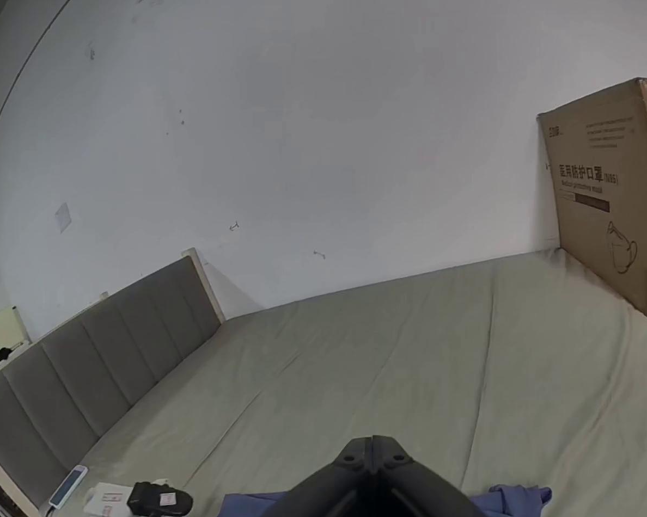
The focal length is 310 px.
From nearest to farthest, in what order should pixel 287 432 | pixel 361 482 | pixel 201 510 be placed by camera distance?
1. pixel 361 482
2. pixel 201 510
3. pixel 287 432

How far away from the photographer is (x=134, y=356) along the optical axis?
950mm

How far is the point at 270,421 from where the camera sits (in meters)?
0.551

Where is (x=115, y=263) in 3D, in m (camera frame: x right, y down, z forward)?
(-1.282, -0.022, 1.662)

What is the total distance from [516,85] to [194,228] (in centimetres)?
142.5

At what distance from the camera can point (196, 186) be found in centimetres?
132.2

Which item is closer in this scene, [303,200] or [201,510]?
[201,510]

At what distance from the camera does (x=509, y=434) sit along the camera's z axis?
321 mm

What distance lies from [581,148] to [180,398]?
1.332 m

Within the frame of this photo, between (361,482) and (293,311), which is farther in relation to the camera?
(293,311)

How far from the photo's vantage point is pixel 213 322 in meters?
1.373

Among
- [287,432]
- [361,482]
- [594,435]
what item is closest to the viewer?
[361,482]

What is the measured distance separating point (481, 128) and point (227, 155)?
966mm

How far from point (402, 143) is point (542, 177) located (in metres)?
0.506

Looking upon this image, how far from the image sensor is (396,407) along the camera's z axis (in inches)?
18.53

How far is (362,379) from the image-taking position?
0.591 m

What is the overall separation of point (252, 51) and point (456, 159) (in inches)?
35.02

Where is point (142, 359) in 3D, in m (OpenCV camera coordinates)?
(-0.671, 0.334, 0.976)

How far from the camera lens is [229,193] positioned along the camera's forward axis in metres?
1.281

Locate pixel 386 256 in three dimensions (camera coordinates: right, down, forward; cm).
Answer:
(23.5, -1.0, 115.1)

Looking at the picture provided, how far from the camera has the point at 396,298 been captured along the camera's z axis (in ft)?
3.123

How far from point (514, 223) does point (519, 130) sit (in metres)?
0.336

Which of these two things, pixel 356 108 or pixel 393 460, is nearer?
pixel 393 460
